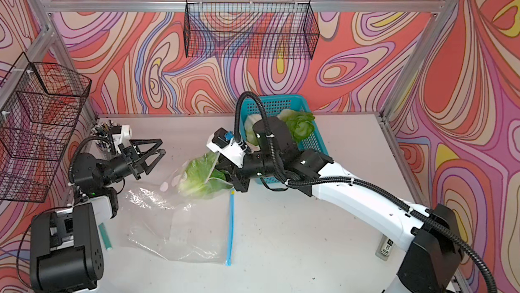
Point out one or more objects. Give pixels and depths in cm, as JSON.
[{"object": "teal plastic basket", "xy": [315, 142], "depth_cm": 103.1}]
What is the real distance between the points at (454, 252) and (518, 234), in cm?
39.3
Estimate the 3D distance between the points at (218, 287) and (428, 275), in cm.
53.0
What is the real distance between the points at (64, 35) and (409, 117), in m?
1.223
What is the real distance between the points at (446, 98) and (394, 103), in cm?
28.7
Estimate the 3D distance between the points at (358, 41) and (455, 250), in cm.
76.5
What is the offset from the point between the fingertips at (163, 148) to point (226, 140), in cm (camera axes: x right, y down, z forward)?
16.6, -2.0, -16.7
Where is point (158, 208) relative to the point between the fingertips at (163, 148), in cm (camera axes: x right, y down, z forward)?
-4.6, 18.7, 14.7
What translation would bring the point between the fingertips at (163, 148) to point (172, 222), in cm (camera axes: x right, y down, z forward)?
0.4, 22.4, 11.8
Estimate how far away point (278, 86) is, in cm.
117.0
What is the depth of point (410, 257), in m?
0.455
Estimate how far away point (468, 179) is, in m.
0.846
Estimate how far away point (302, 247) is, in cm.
88.8
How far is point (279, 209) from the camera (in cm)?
97.0
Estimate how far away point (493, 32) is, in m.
0.765
